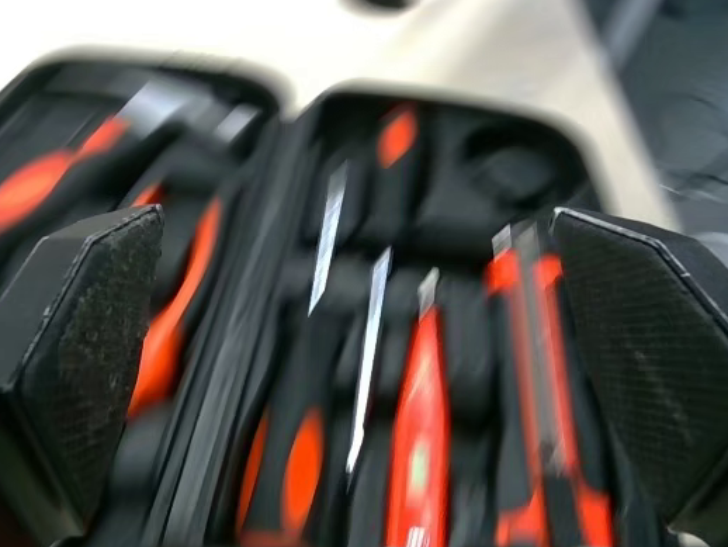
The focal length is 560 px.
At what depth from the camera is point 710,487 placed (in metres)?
0.066

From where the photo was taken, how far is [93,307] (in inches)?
2.60

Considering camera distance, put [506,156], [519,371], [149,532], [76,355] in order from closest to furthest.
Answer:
[76,355] → [149,532] → [519,371] → [506,156]

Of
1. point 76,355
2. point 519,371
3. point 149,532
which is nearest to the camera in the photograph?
point 76,355

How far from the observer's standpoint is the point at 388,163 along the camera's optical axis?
0.248 m

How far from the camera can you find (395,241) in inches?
8.92

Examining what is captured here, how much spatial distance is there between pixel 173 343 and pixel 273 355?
34mm

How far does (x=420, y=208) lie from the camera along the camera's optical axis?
23.8 centimetres

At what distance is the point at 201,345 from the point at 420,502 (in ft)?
0.289

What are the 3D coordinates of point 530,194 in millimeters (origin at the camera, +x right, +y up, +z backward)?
(75, 36, -253)

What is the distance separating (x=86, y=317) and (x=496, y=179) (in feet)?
0.717

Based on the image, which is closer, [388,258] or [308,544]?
[308,544]

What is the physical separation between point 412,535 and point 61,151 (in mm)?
198

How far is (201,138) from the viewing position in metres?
0.241

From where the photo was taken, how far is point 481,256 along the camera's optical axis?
228 millimetres

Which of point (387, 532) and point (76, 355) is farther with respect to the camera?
point (387, 532)

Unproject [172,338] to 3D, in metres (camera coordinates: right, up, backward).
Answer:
(-0.066, -0.022, -0.187)

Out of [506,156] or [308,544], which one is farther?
[506,156]

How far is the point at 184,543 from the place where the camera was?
0.152 m

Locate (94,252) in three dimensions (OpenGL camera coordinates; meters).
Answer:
(-0.034, 0.003, -0.068)

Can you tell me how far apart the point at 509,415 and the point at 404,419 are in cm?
3.6

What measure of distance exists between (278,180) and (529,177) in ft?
0.381

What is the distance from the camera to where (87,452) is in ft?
0.215
